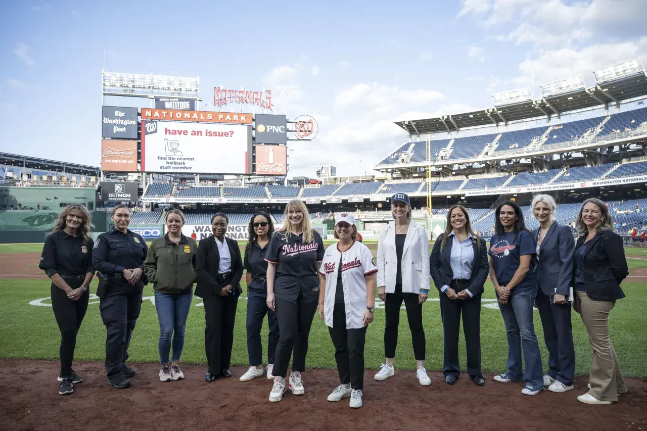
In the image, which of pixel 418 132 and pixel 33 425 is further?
pixel 418 132

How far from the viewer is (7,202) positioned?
47750 millimetres

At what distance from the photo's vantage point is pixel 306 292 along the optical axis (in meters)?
4.47

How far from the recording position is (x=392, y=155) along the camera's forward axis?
57.5m

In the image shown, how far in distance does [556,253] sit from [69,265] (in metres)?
5.56

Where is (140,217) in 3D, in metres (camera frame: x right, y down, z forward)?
(-22.71, 0.25, 51.16)

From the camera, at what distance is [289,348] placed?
4398mm

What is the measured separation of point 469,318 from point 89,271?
4545 mm

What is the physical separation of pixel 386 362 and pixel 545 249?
2293 mm

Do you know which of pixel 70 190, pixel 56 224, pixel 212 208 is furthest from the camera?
pixel 212 208

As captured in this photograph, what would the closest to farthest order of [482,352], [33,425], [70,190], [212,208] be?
[33,425] → [482,352] → [70,190] → [212,208]

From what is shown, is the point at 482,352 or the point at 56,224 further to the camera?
the point at 482,352

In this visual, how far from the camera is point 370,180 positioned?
65312 millimetres

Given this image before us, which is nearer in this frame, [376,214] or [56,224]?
[56,224]

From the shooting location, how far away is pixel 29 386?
15.5ft

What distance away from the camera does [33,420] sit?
3.84 m

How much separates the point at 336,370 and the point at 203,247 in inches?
93.1

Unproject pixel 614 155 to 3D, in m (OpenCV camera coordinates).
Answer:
(31.10, -6.37, 43.94)

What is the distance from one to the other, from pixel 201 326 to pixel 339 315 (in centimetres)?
440

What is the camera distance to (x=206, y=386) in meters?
4.74

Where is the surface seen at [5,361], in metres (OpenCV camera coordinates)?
(-4.39, 2.01, 5.69)

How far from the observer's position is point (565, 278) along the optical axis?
4.45 m

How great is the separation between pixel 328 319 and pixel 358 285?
481 mm
